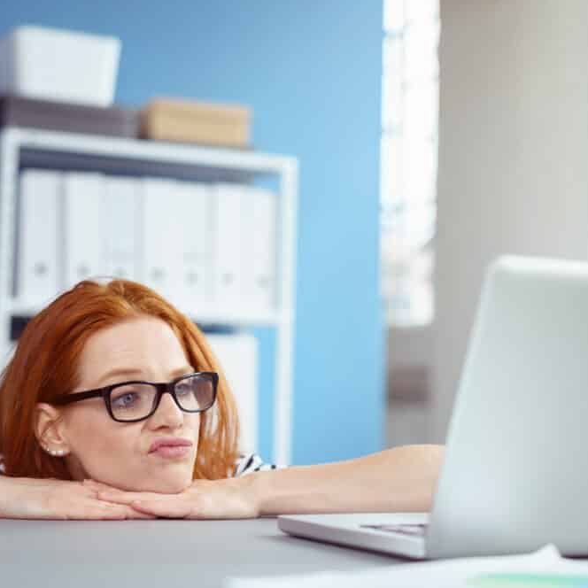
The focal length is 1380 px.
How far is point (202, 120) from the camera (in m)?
3.495
